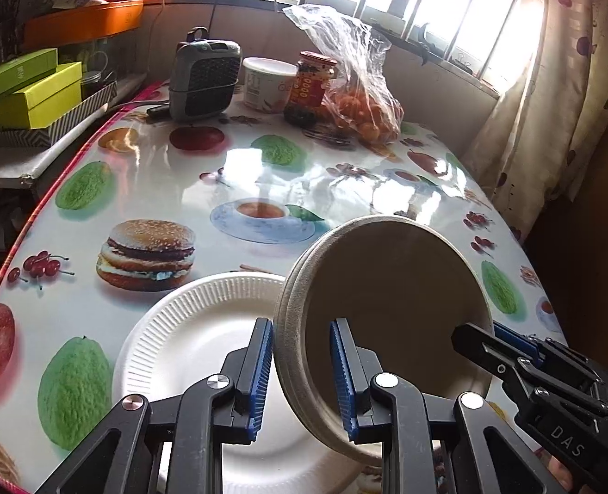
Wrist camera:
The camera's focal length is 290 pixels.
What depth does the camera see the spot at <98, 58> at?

38.8 cm

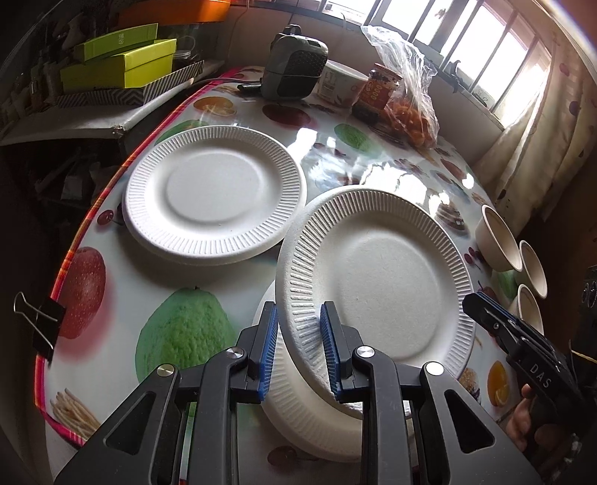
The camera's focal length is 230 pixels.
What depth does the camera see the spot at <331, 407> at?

12.2 cm

